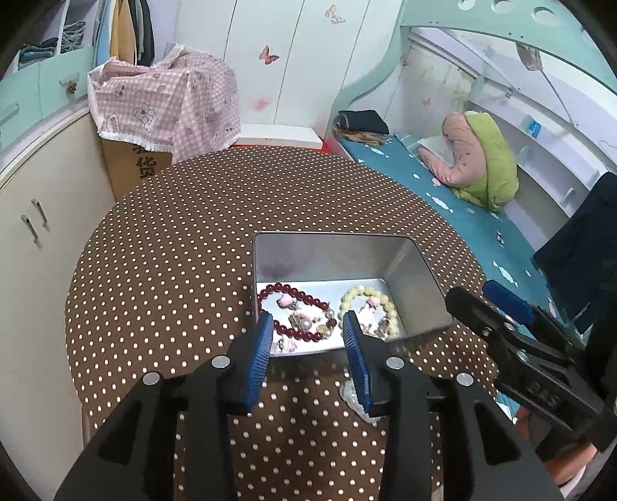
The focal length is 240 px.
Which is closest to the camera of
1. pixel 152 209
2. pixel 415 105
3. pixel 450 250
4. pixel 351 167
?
pixel 152 209

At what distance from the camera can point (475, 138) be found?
42.41 inches

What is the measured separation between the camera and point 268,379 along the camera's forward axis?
16.8 cm

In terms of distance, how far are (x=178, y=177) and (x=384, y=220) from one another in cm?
32.8

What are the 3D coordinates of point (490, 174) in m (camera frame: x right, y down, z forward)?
(1.092, -0.508, 1.067)

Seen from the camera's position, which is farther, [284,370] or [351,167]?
[351,167]

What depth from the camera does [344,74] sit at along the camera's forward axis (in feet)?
4.143

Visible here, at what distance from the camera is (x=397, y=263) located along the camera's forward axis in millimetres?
231

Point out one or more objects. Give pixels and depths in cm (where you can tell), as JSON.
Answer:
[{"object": "brown polka-dot table", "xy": [185, 254], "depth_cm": 23.0}, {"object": "open metal tin", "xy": [418, 285], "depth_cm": 19.9}, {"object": "dark red bead bracelet", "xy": [293, 308]}, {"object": "pale yellow bead bracelet", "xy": [382, 305]}]

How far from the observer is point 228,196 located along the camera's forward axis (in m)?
0.307

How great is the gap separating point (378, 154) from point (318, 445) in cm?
148.6

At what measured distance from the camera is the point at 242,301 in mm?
211

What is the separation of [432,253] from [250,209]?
0.863ft

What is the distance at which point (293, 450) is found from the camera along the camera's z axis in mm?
133

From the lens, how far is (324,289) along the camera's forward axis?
236 millimetres

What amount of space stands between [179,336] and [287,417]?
11.1 centimetres

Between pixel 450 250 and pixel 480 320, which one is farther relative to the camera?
pixel 450 250

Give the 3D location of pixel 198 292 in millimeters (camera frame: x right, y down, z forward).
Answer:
(-105, 32, 206)
